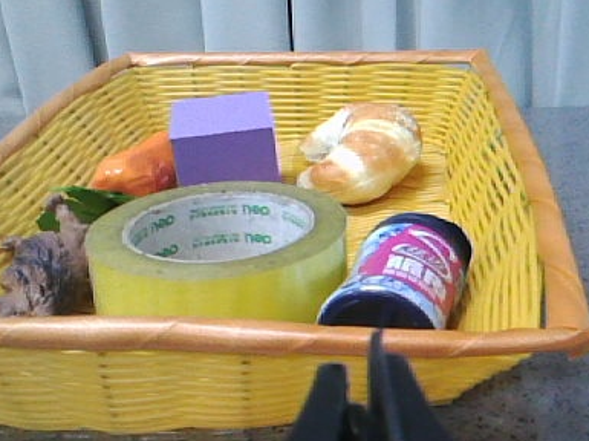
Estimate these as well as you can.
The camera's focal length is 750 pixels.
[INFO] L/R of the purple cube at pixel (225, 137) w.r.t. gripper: Left
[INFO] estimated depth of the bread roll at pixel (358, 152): 45.6 cm
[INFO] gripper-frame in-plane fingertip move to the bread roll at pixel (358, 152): 0.1 cm to the left; 5.5 cm down
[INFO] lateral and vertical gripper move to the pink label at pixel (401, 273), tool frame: 1.5 cm to the right; 5.0 cm down
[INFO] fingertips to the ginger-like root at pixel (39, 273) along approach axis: 20.3 cm
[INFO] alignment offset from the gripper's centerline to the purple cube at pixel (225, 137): 7.8 cm to the left; 4.2 cm down
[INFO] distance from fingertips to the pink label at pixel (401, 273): 16.8 cm
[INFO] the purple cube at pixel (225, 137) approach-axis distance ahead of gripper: 32.6 cm
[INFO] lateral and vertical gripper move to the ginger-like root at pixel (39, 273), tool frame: 14.1 cm to the left; 7.1 cm down
